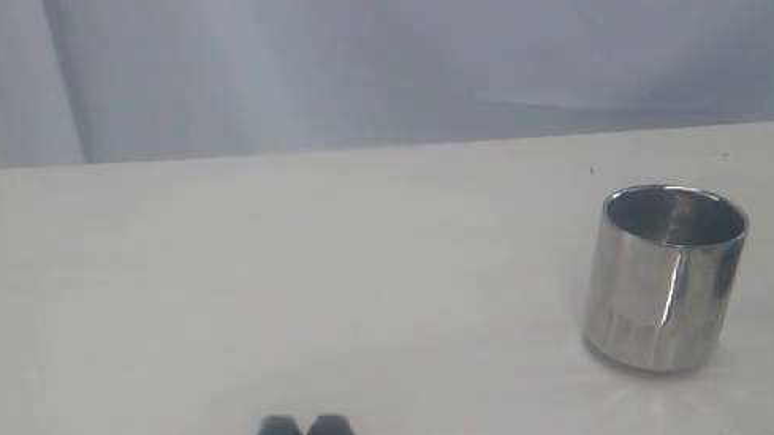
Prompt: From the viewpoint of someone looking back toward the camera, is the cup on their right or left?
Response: Left.

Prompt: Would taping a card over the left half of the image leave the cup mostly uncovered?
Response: Yes.

